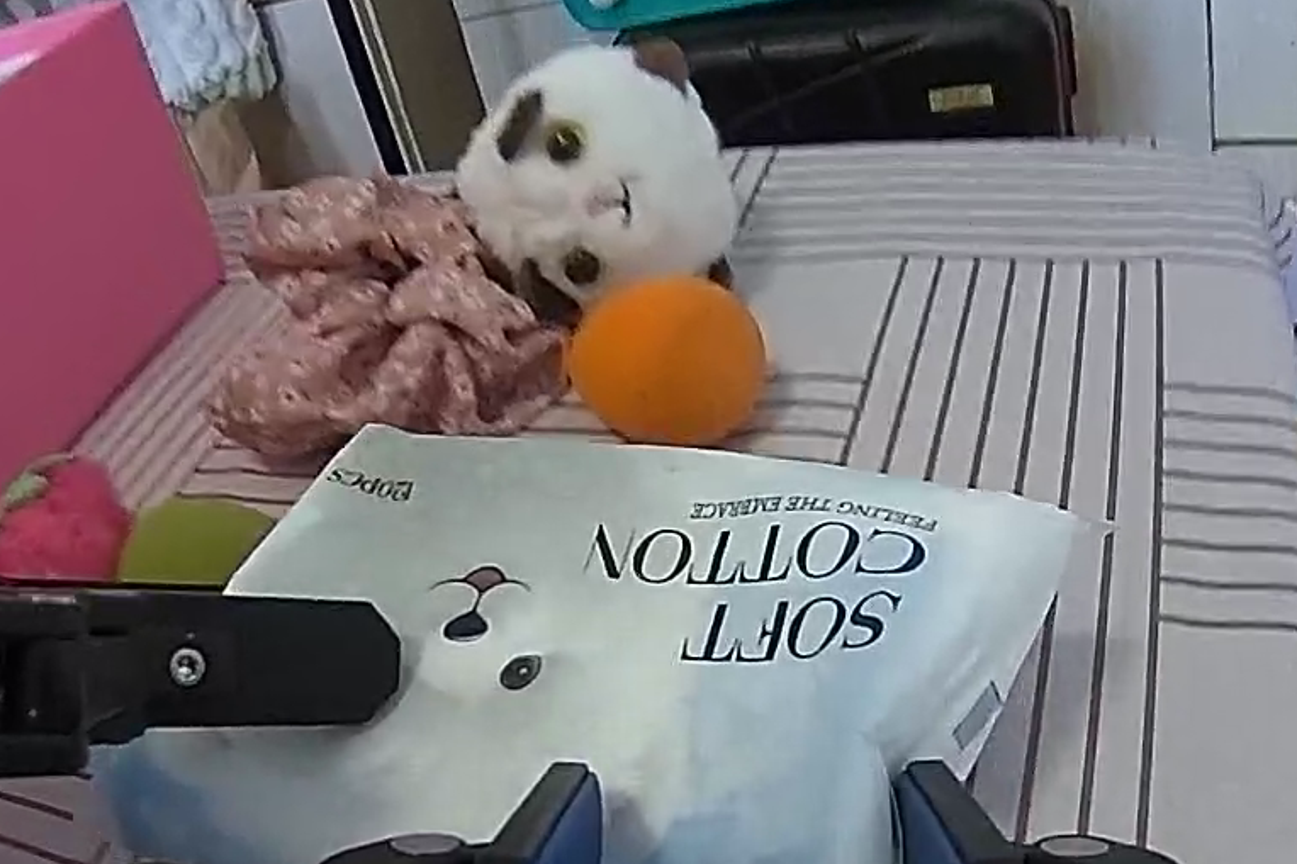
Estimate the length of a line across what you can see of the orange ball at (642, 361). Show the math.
True span ≈ 4.8 cm
Endpoints: (567, 361), (766, 361)
Apparent span = 766 − 567 = 199 px
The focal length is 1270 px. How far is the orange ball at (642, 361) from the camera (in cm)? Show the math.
Distance from the camera = focal length × true span ÷ apparent span = 1270 × 4.8 ÷ 199 = 30.6 cm
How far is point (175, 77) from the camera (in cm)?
126.4
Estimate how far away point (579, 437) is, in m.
0.314
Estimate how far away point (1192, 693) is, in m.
0.217
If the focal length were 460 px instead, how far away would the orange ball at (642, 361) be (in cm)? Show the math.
Distance from the camera = focal length × true span ÷ apparent span = 460 × 4.8 ÷ 199 = 11.1 cm
